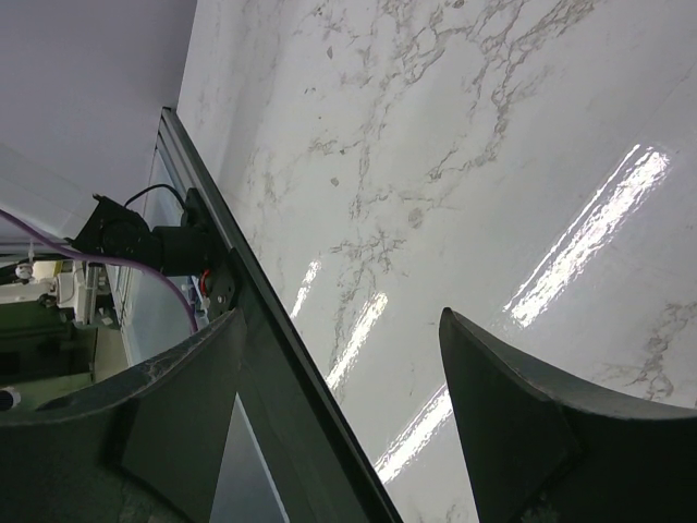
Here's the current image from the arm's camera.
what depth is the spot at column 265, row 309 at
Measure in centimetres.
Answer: 44.5
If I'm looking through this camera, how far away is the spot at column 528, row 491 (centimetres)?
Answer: 7.9
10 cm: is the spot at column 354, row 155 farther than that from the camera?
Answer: yes
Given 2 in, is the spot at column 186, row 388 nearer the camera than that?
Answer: no
